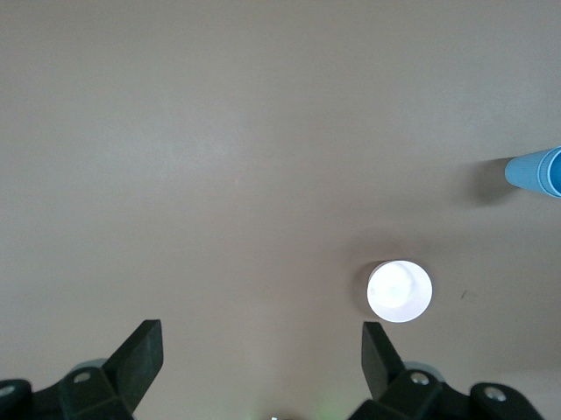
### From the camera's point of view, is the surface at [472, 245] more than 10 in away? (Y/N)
Y.

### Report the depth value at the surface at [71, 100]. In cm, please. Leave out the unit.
63.4

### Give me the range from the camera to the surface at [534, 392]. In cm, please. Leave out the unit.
68.0

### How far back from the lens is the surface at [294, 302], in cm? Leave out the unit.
67.2

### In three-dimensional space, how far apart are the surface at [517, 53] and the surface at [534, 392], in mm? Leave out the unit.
656

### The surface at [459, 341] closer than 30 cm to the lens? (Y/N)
N.

